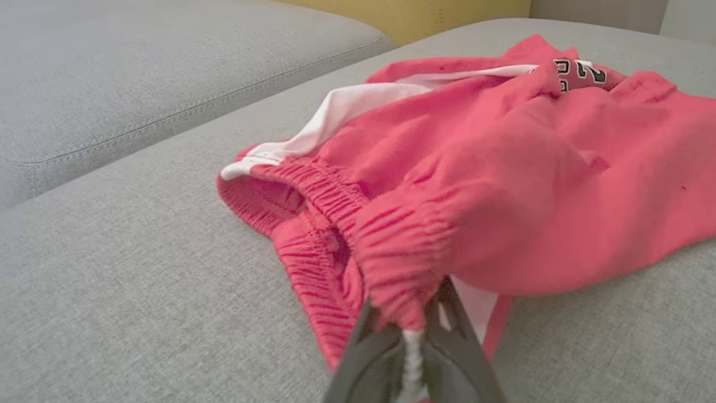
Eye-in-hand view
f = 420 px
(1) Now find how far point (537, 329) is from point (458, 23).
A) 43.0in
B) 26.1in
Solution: B
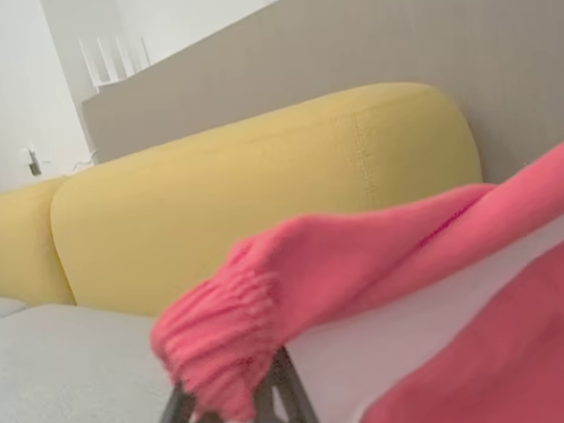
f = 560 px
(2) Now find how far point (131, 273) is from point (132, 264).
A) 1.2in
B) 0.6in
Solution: A
